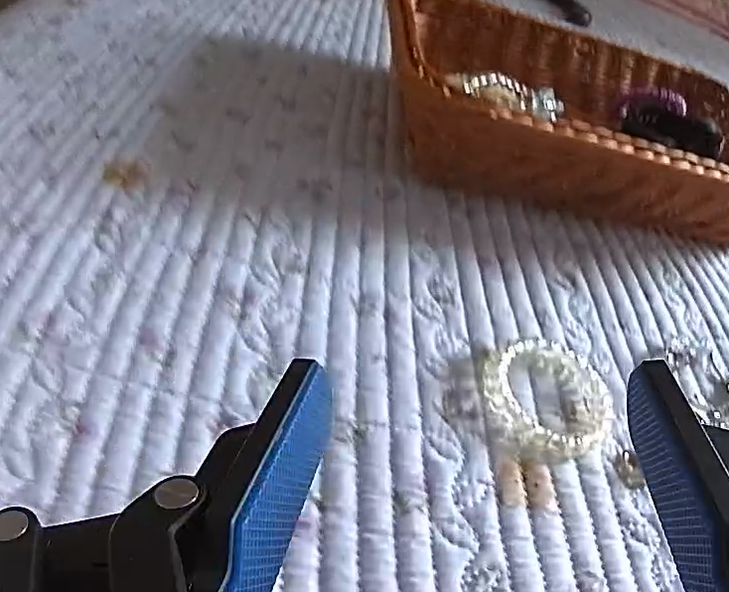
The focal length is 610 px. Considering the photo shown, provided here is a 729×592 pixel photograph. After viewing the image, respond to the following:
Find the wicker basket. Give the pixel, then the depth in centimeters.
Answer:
(598, 167), 28.1 centimeters

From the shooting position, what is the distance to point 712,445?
8.2 centimetres

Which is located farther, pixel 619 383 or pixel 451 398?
pixel 619 383

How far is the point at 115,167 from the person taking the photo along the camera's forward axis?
0.849ft

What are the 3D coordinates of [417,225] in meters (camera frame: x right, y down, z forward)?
(0.025, -0.033, 0.285)

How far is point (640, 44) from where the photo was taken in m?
0.730

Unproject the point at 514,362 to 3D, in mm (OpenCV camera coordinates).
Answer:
(57, 26, 232)

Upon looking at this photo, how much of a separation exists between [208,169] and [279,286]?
0.255 feet

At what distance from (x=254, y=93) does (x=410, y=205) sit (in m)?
0.118

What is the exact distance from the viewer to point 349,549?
0.165 meters

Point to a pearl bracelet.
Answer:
(543, 410)

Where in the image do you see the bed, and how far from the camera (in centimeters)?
(2, 306), 19.0 centimeters

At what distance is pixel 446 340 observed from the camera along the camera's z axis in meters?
0.235

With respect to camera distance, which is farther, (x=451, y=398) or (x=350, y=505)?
(x=451, y=398)

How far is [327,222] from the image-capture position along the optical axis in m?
0.268

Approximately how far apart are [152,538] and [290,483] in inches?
1.20

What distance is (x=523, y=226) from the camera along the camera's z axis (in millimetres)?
304

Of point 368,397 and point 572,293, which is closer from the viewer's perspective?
point 368,397

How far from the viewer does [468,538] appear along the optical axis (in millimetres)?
174

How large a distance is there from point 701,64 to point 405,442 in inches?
33.36
